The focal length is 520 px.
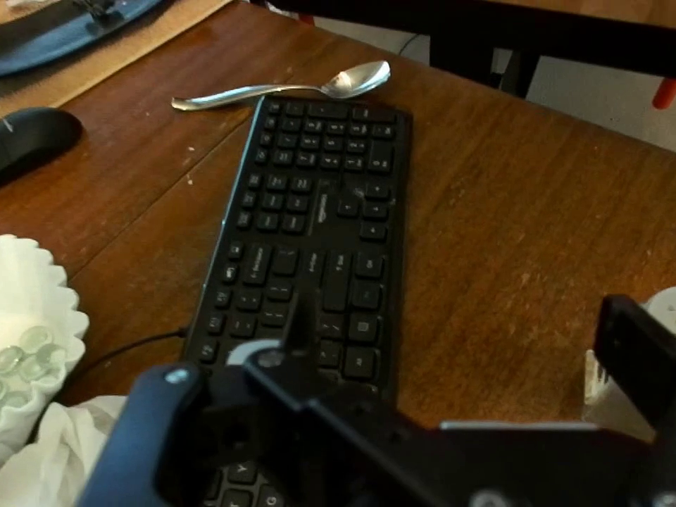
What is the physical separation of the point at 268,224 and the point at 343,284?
7.5 cm

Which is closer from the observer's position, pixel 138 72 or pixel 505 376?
pixel 505 376

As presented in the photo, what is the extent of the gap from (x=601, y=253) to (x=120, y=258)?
0.358 meters

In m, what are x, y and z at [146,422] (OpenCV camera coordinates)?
(-0.034, 0.031, 0.095)

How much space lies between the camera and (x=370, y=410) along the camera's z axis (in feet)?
0.297

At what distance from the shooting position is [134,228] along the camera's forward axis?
1.374ft

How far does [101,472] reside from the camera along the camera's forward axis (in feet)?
0.275

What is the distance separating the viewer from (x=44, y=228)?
42.9cm

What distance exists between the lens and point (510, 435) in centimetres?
9.3

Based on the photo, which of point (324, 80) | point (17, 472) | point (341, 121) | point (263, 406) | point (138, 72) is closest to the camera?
point (263, 406)

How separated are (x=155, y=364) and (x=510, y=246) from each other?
0.857ft

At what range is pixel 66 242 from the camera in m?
0.418

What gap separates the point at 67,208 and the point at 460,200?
32.2 cm

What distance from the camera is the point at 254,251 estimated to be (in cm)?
36.4

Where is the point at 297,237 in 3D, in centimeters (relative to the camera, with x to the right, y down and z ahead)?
(-2.9, -1.1, 37.4)

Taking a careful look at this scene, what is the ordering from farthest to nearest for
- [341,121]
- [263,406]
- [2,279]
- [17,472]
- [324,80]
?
[324,80] > [341,121] > [2,279] > [17,472] > [263,406]

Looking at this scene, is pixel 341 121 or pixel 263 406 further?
pixel 341 121

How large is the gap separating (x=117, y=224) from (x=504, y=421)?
325mm

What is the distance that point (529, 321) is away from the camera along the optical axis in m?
0.340

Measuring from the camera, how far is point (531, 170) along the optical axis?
41.1 cm

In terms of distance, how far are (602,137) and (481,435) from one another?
0.404 m

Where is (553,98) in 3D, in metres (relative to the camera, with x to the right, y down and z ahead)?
(0.638, -0.459, 1.509)

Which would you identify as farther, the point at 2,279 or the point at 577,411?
the point at 2,279
